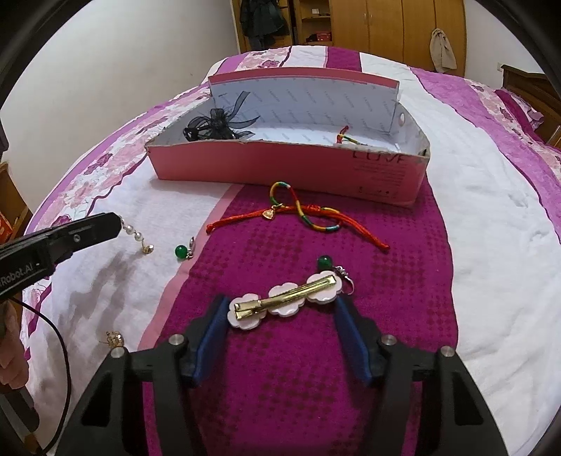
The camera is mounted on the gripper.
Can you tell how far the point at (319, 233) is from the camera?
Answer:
Approximately 14.3 cm
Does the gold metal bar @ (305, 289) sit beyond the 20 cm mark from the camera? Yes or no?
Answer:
No
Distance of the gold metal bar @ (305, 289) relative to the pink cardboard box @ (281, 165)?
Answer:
Approximately 9.7 cm
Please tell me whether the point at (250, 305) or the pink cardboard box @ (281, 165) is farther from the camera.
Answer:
The pink cardboard box @ (281, 165)
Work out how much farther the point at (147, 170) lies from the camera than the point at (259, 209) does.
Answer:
Approximately 7.1 cm
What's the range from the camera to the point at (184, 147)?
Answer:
Approximately 16.5 cm
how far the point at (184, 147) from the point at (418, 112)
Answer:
Approximately 45.9 cm
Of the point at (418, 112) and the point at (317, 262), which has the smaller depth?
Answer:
The point at (317, 262)
